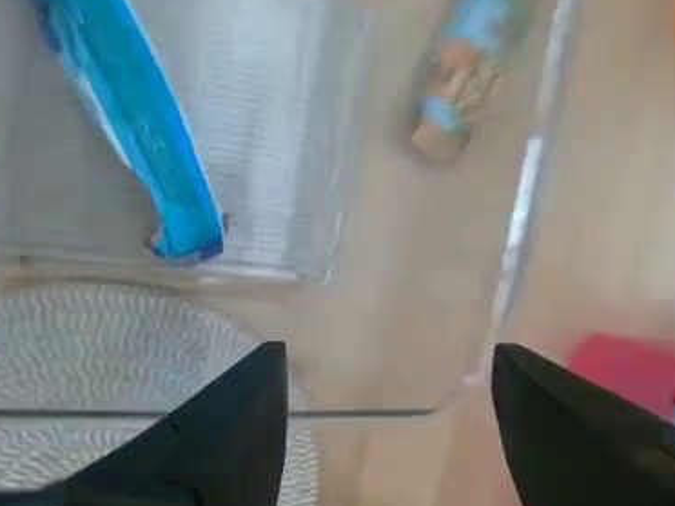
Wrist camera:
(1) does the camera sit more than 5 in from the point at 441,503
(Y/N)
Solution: Y
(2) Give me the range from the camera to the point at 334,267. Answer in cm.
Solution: Depth: 27.2 cm.
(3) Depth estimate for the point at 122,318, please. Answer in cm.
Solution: Looks like 23.5 cm.
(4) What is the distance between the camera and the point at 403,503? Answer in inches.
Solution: I'd estimate 12.4 in.
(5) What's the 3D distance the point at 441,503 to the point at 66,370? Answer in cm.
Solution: Around 21.3 cm, point to point.
